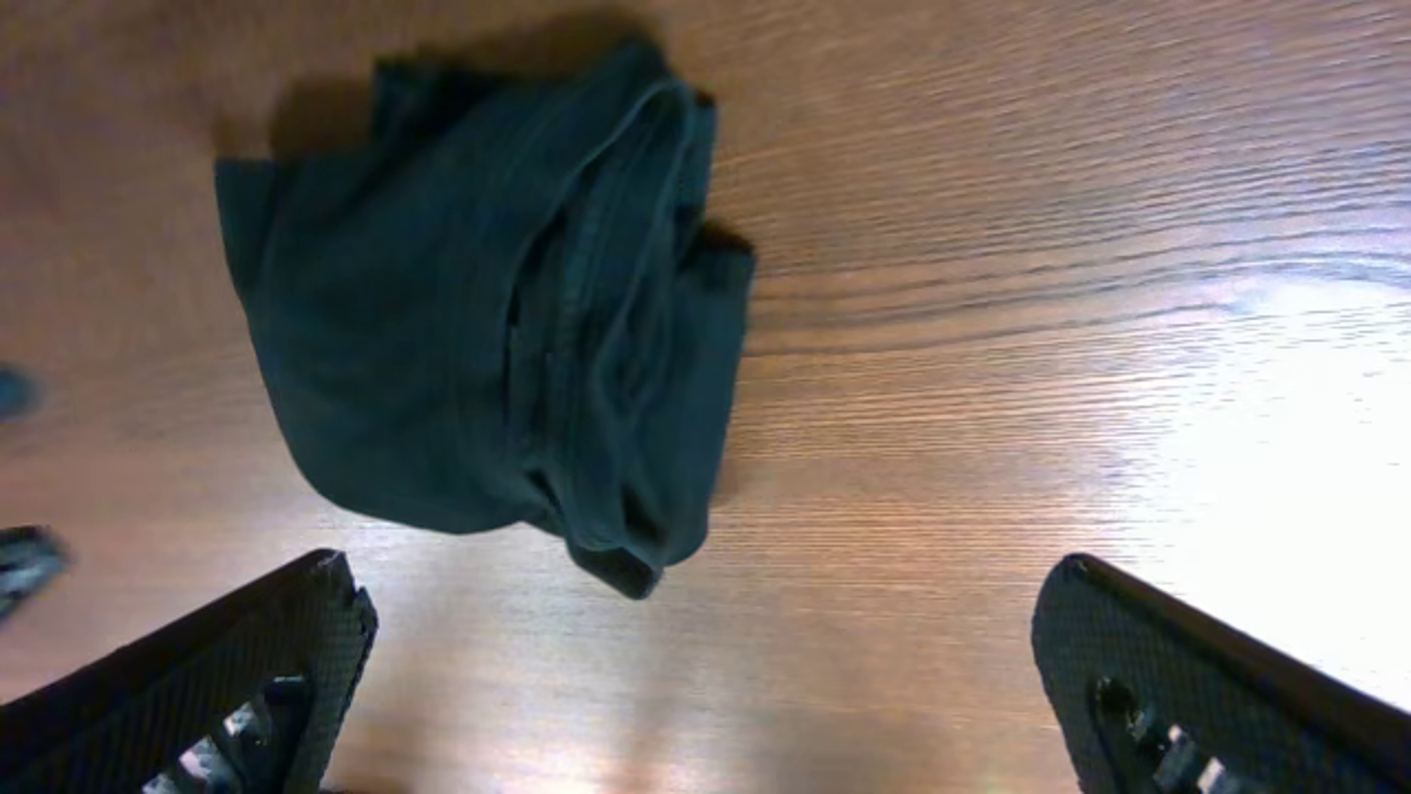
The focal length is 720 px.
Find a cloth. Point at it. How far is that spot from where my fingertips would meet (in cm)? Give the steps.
Where the fingertips would meet: at (697, 657), depth ≈ 9.5 cm
Cloth: at (492, 294), depth ≈ 21.4 cm
Forward = object depth - fingertip depth = 21.4 - 9.5 = 11.9 cm
Right of the fingertips ≈ -6.1 cm
Down from the fingertips ≈ -6.5 cm
Straight-line distance = √(forward² + right² + down²) = √(11.9² + (-6.1)² + (-6.5)²) = 14.9 cm
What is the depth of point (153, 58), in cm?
26.3
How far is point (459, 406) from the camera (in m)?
0.229
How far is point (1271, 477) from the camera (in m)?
0.221
